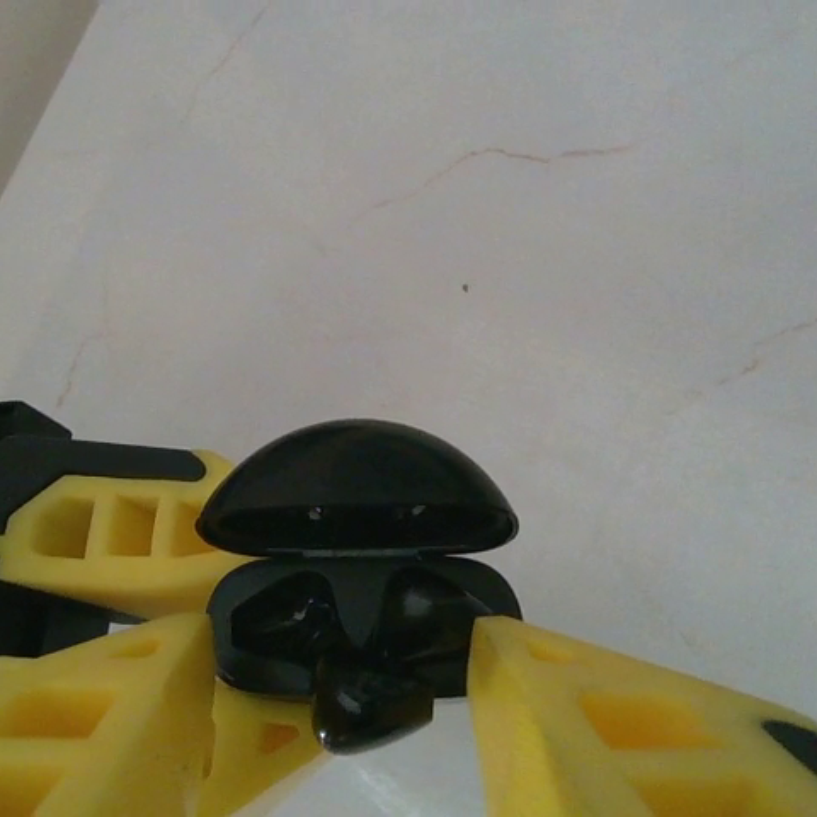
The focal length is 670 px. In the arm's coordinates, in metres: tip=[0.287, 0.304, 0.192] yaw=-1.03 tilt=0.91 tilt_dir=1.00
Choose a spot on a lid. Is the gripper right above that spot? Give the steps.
Lid: at (342, 485)
Going straight down, the gripper lands at: (343, 648)
Gap right in the picture ≈ 0.003 m
Gap up in the picture ≈ 0.021 m
Picture right, in the arm's axes = (cos(yaw), sin(yaw)) = (cos(-1.03), sin(-1.03)) = (0.515, -0.857)
Picture up, in the arm's axes = (-sin(yaw), cos(yaw)) = (0.857, 0.515)
Move = gap right × picture right + gap up × picture up = 0.003 × (0.515, -0.857) + 0.021 × (0.857, 0.515) = (0.020, 0.008) m
New position = tip + move = (0.287, 0.304) + (0.020, 0.008) = (0.307, 0.312) m
Distance to move = √(0.020² + 0.008²) = 0.022 m
Lined up (within 0.02 m)? 0.022 ≥ 0.02, so no
